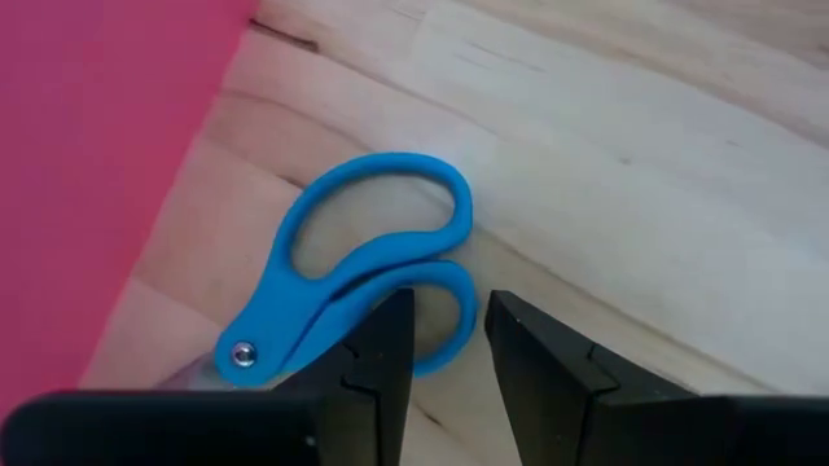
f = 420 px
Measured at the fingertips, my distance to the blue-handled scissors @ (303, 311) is 3.9 cm.
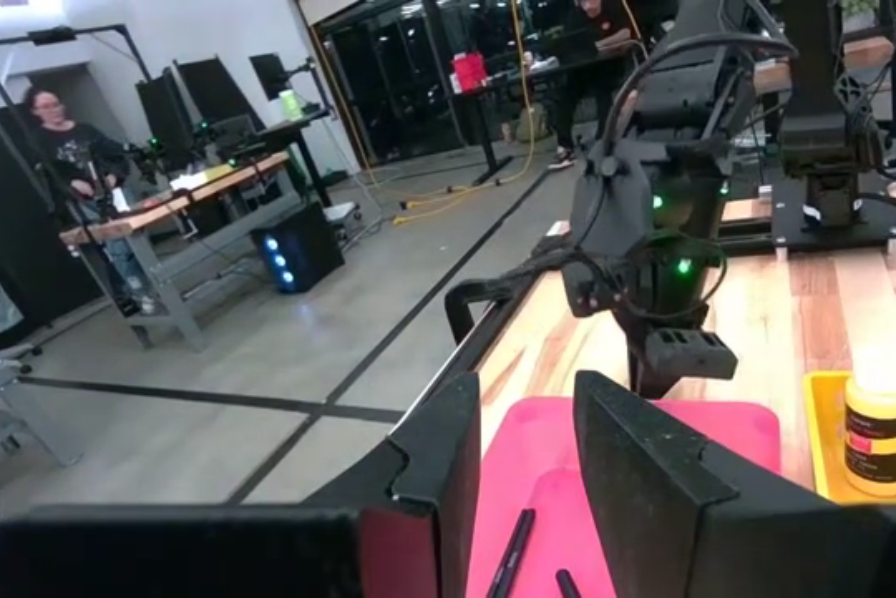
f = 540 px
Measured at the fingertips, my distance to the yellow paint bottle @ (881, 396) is 29.7 cm.
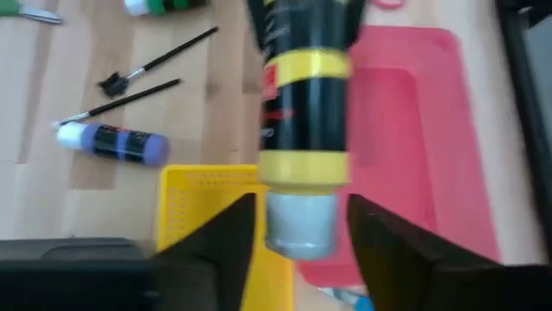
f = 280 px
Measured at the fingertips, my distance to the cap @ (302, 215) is 2.0 cm.
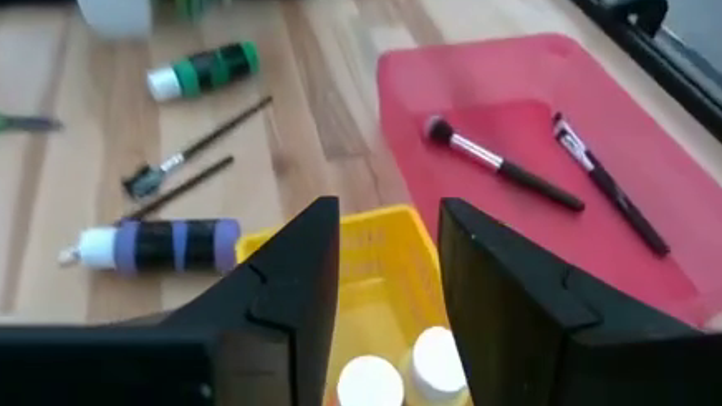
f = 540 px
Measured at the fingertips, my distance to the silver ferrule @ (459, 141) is 35.5 cm.
